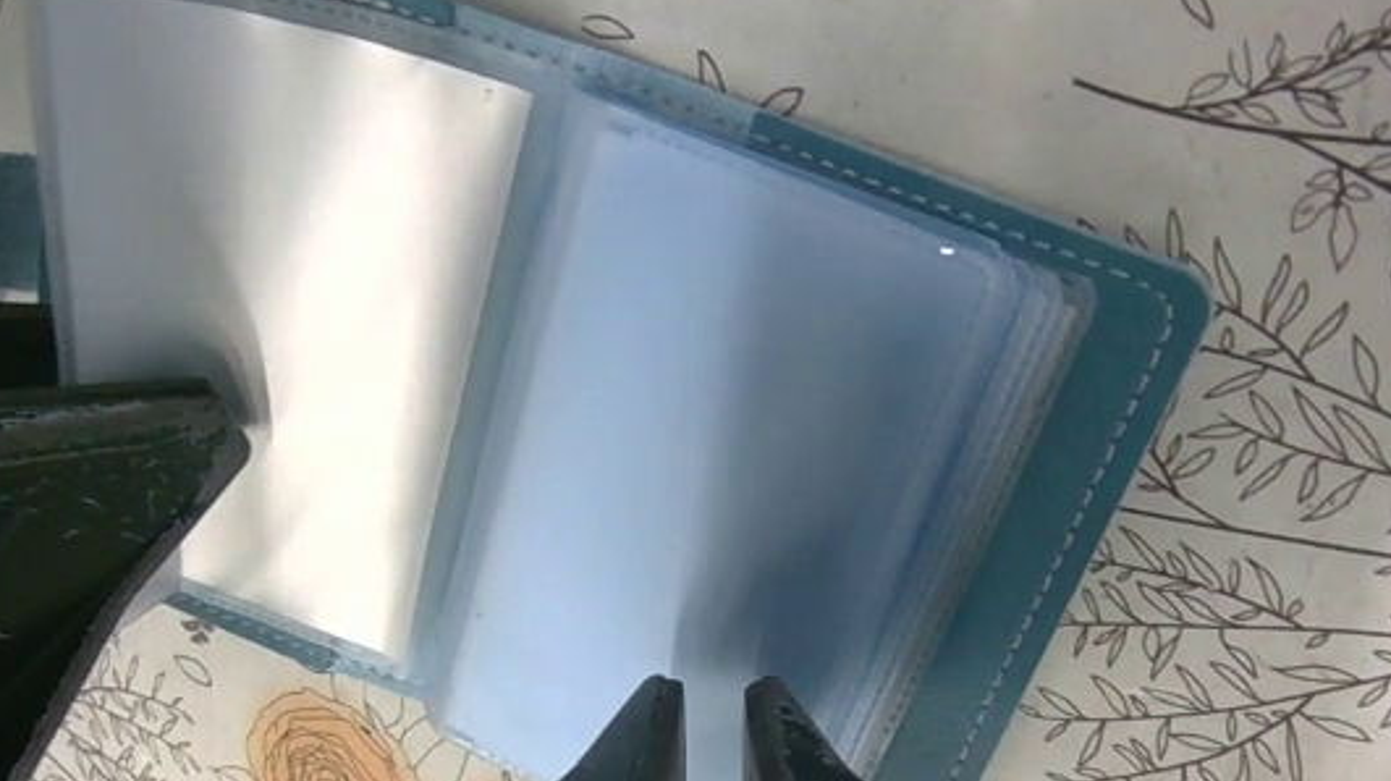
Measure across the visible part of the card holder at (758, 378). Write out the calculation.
True span: about 14.4 cm
Opposite edges: (50, 226), (1046, 606)
Span in pixels = sqrt((1046 - 50)^2 + (606 - 226)^2) = 1066 px
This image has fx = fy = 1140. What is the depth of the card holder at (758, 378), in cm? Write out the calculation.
Depth = focal length * true span / span in pixels = 1140 * 14.4 / 1066 = 15.4 cm
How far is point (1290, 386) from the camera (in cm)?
12.8
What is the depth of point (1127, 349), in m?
0.132
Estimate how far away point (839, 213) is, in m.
0.134
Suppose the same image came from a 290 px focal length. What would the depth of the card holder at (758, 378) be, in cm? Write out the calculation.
Depth = focal length * true span / span in pixels = 290 * 14.4 / 1066 = 3.9 cm
